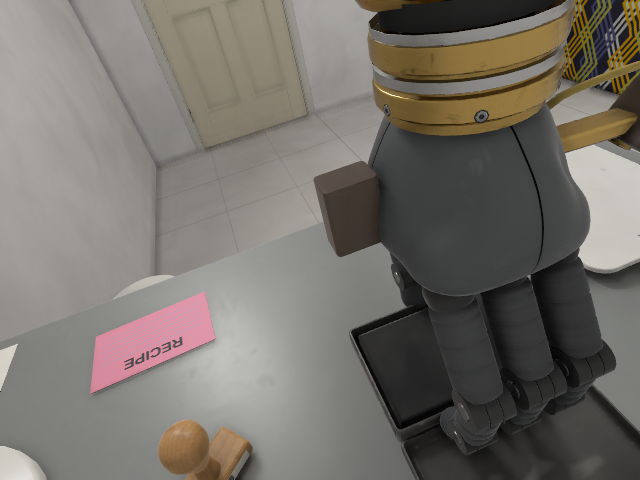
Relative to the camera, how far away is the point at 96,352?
41.4 cm

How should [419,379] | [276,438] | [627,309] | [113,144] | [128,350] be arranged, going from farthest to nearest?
[113,144], [128,350], [627,309], [276,438], [419,379]

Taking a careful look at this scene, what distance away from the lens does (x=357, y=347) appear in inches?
9.65

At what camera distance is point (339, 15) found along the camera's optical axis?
2.527 m

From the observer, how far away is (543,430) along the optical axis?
0.202 meters

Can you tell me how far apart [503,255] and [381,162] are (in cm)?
5.2

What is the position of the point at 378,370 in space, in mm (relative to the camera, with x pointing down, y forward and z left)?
(79, 233, -35)

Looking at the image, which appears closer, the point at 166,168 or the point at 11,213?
the point at 11,213

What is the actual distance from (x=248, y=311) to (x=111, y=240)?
4.018ft

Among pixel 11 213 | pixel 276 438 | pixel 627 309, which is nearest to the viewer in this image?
pixel 276 438

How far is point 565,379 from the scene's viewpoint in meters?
0.151

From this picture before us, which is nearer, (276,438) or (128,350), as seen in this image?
(276,438)

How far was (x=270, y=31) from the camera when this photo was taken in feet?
8.108

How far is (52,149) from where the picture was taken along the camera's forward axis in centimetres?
123.0

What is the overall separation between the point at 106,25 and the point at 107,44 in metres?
0.098

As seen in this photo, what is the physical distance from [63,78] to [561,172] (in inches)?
75.70

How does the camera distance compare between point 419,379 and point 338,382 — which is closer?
point 419,379

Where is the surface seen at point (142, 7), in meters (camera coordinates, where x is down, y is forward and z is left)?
(-1.311, 2.177, 1.001)

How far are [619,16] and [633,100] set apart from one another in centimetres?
258.9

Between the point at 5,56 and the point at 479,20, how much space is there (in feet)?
4.990

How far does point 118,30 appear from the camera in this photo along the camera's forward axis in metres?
2.198

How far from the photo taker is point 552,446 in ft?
0.643

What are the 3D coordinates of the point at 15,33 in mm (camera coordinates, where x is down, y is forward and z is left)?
(-684, 1278, 1008)
